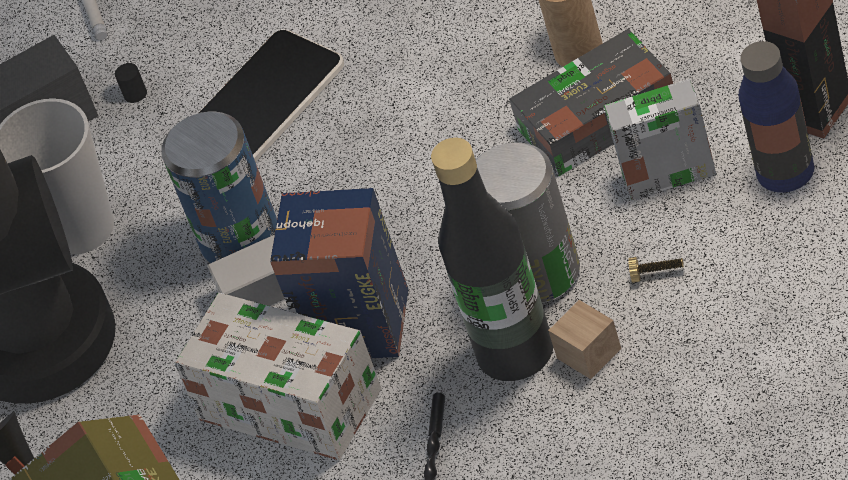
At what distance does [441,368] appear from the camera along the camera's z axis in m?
2.83

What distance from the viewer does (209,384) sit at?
2792 mm

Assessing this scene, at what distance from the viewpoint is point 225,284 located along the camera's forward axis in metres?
2.88

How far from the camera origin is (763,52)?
9.125ft

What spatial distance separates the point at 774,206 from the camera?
2.86 meters

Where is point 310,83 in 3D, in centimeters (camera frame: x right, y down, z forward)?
(-9.3, -12.8, 303.7)

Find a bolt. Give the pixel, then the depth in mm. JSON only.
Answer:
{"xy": [650, 267], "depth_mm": 2831}

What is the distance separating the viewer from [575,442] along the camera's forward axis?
108.47 inches

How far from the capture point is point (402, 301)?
112.69 inches

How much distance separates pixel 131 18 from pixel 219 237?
315mm

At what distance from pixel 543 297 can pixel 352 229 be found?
16.8 cm

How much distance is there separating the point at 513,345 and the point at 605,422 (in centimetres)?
9.0

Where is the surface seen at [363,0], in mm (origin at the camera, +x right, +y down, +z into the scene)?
(-50, -200, 3096)

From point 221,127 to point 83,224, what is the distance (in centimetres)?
16.2

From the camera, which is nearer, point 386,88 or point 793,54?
point 793,54

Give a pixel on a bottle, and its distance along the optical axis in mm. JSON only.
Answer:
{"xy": [774, 120], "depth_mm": 2801}

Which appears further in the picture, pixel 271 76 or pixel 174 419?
pixel 271 76

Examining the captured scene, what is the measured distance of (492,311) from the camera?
274.0 cm
